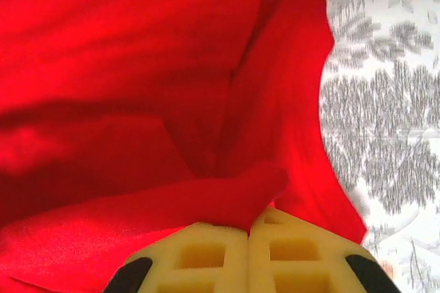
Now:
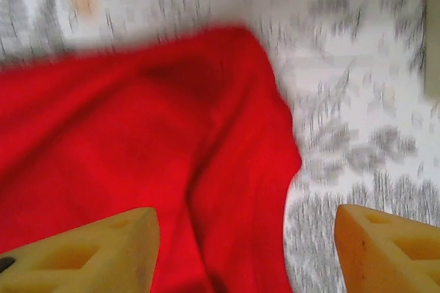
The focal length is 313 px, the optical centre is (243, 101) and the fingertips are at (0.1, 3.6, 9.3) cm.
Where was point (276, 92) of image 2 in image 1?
out of view
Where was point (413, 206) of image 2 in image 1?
[429, 93]
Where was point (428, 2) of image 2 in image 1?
out of view
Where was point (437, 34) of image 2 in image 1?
out of view
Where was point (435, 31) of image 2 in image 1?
out of view
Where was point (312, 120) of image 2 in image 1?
[341, 12]
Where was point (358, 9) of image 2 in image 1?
out of view
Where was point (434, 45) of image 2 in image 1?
out of view
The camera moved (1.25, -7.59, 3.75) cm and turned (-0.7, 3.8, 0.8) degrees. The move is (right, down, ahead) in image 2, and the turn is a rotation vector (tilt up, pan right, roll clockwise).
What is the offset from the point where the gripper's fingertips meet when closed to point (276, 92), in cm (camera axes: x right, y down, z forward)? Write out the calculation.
In image 1: out of view, so can't triangulate
Depth ≈ 17.3 cm
Right of the camera = (x - centre x) * depth / focal length = (276 - 243) * 17.3 / 313 = 1.8 cm
Down from the camera = (y - centre y) * depth / focal length = (92 - 101) * 17.3 / 313 = -0.5 cm
Offset = (right, down, depth) - fingertips = (1.8, -0.5, 17.3) - (0.1, 3.6, 9.3) = (1.7, -4.1, 8.0) cm
Between the fingers? no
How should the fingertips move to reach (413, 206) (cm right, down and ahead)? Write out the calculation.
In image 1: (429, 93)
Lens distortion: small
Without the rotation = (429, 93) rotated by (0.7, -3.8, -0.8) degrees = (402, 87)
Disparity in y = 87 - 206 = -119 px
Pixels from centre = 87 - 101 = -14 px
Depth = (focal length * move down - pixels from centre * move ahead) / disparity = (313 * (-7.59) - (-14) * 3.75) / (-119) = (-2375.67 - (-52.5)) / (-119) = -2323.17 / (-119) = 19.5 cm
Right of the camera ≈ 10.7 cm
Down from the camera ≈ 6.6 cm
Offset = (right, down, depth) - fingertips = (10.7, 6.6, 19.5) - (0.1, 3.6, 9.3) = (10.6, 3.0, 10.2) cm
Between the fingers? no
